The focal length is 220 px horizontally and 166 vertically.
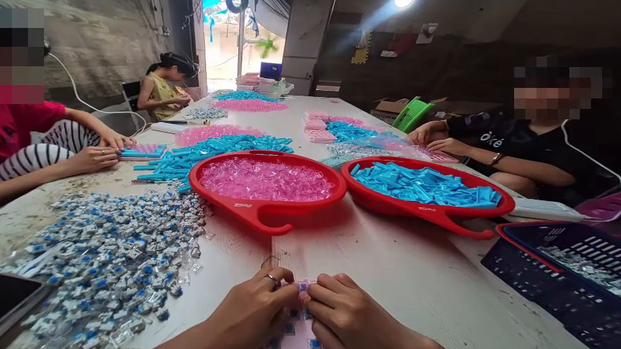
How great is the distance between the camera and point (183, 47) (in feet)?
8.091

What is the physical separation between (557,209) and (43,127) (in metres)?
1.556

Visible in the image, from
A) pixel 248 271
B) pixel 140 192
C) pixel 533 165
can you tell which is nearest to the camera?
pixel 248 271

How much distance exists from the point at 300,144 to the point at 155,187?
611 millimetres

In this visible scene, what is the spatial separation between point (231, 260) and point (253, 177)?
0.741ft

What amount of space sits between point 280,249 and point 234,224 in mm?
113

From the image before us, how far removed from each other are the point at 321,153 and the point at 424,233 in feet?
1.549

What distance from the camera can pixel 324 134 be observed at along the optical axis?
1.015 metres

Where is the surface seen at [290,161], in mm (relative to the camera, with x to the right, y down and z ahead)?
(-55, -44, 572)

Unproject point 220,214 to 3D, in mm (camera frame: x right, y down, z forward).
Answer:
(-193, 116, 437)

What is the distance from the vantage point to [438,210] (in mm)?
457

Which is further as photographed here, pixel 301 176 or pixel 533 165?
pixel 533 165

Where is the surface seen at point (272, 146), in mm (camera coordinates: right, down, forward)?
(-138, -134, 778)

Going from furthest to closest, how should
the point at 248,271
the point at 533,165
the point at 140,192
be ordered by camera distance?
the point at 533,165, the point at 140,192, the point at 248,271

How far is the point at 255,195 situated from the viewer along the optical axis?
0.425 m

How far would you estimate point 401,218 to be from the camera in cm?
57.8

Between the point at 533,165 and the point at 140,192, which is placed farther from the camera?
the point at 533,165

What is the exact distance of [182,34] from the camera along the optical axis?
7.823 ft

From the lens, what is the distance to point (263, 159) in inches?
21.78

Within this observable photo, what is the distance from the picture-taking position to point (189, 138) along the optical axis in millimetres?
756

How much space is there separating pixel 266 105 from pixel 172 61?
2.606ft

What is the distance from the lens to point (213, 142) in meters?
0.662
